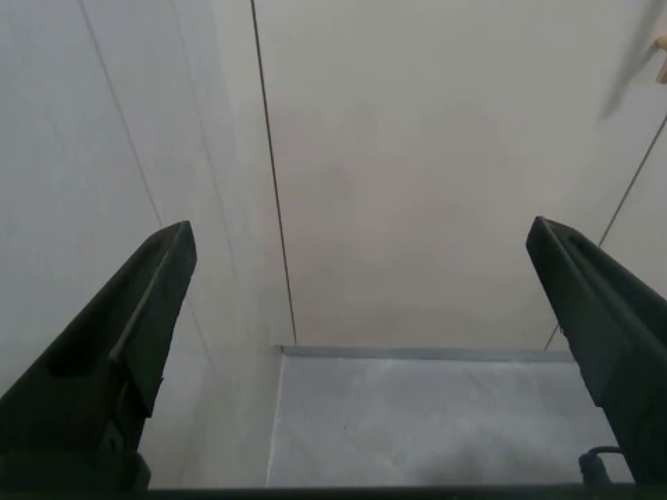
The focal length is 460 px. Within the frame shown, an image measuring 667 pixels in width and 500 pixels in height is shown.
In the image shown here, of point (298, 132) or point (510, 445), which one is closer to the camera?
point (298, 132)

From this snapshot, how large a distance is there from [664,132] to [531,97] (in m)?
0.145

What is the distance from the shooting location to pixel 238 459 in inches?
18.94

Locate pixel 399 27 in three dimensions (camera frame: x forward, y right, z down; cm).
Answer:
(37.3, 5.4, -18.4)

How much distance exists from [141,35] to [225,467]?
0.377m

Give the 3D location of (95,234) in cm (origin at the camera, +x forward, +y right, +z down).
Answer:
(20.6, -11.0, -0.7)

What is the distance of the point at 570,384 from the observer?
0.757 meters

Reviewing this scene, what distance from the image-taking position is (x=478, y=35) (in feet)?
1.238

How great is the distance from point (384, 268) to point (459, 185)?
14.5 centimetres

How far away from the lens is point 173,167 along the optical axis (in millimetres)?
293

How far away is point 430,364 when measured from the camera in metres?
0.786

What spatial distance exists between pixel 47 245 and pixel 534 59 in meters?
0.394

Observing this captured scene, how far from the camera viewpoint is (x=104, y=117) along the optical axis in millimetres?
211

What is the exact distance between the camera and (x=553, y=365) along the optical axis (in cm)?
78.1

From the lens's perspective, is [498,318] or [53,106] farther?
[498,318]

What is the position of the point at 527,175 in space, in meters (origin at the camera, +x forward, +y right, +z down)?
(0.473, 0.203, -0.078)

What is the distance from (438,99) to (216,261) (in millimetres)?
250

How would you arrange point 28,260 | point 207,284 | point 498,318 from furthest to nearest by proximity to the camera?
point 498,318 > point 207,284 > point 28,260

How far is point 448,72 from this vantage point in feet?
1.310

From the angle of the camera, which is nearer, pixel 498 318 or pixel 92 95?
pixel 92 95

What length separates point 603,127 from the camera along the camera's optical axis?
0.434 m

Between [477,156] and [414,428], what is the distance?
460mm

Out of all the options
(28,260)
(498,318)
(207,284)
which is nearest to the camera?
(28,260)
